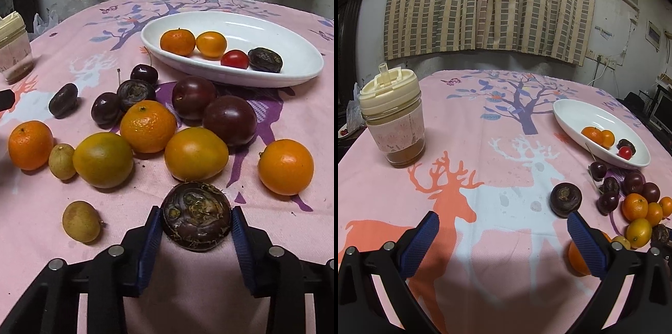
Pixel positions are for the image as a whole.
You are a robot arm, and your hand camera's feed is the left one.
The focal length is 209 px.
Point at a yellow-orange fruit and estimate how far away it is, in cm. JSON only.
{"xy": [196, 154], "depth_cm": 12.5}
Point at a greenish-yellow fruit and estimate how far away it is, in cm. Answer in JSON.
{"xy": [103, 160], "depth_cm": 11.9}
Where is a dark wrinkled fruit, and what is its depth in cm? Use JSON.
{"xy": [264, 60], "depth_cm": 21.1}
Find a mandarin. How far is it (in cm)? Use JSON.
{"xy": [147, 126], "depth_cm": 13.8}
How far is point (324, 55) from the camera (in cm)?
30.2
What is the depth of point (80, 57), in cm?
27.0
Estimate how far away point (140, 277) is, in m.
0.07
